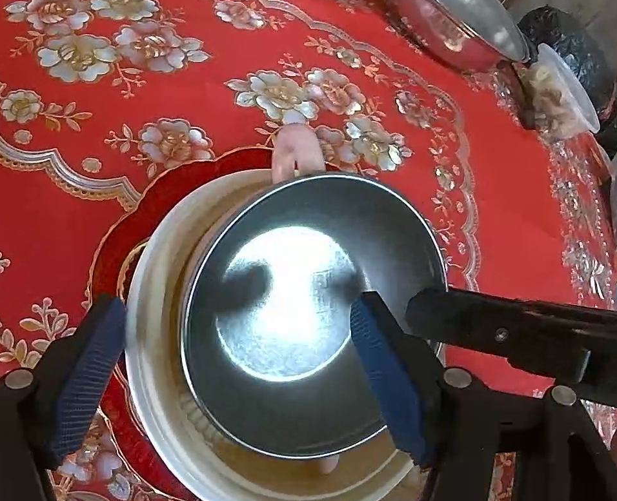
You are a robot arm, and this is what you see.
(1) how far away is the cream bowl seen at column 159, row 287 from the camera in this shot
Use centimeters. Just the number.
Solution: 13
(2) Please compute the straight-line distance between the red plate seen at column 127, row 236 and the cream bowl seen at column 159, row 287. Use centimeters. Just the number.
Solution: 6
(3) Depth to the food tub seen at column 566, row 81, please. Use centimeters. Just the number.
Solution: 51
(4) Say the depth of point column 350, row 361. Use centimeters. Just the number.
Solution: 16
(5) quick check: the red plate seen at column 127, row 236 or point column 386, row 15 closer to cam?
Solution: red plate seen at column 127, row 236
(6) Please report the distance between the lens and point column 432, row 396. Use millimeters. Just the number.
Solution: 78
